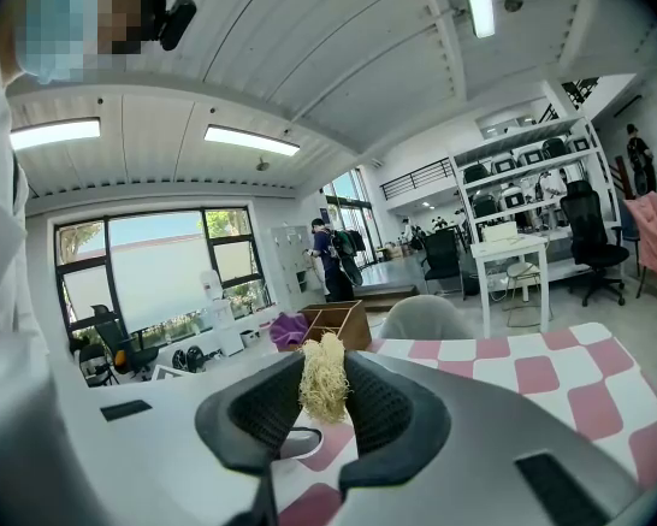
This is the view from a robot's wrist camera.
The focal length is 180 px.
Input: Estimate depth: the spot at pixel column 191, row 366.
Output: 5.8ft
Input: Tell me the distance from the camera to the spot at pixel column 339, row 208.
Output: 17.6ft
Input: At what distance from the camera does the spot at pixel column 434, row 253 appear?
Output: 8.2ft
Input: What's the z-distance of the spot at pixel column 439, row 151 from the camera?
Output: 16.5ft
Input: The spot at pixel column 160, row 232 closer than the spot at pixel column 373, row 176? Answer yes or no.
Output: yes
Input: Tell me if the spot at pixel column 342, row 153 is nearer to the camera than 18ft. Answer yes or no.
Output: yes
